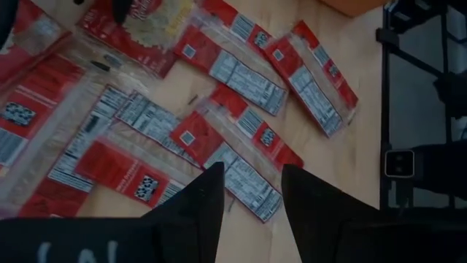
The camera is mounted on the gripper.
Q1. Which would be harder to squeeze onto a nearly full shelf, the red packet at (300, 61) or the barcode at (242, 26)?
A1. The red packet

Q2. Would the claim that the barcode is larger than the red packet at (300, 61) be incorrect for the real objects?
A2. Yes

